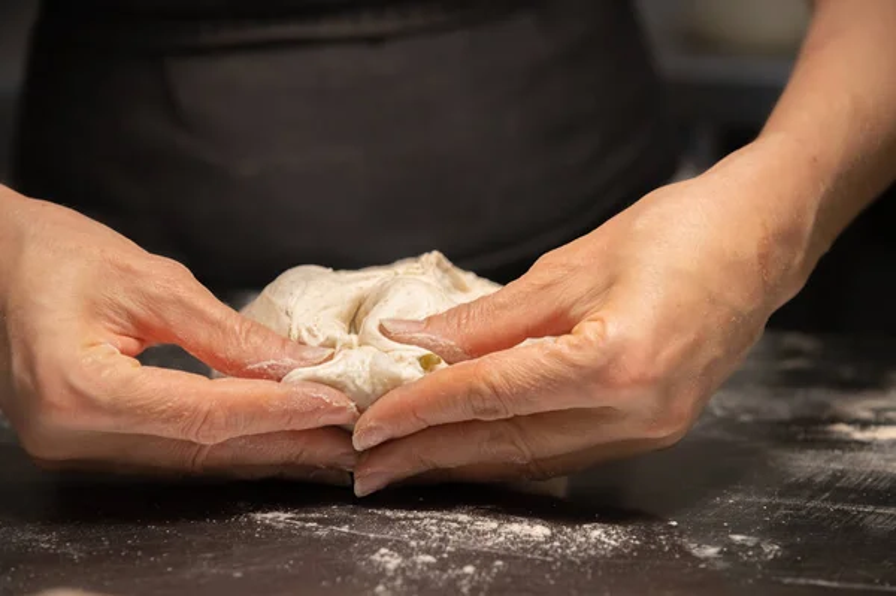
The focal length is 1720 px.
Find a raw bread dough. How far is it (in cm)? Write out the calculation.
Position in the image: (362, 315)
Endpoints: (248, 315), (499, 286)
Size in pixels = √((499 - 248)² + (315 - 286)²) = 253 px
Real size ≈ 8.5 cm
Depth = focal length · real size / size in pixels = 1720 · 8.5 / 253 = 57.8 cm
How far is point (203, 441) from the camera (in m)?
0.518
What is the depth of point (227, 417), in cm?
51.3
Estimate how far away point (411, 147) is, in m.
0.705
